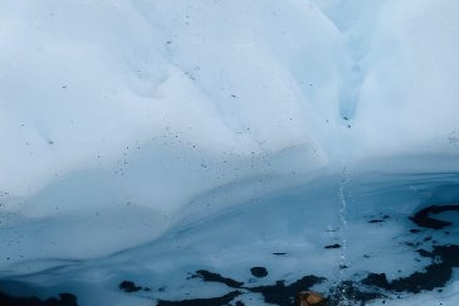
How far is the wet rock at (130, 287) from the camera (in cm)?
333.2
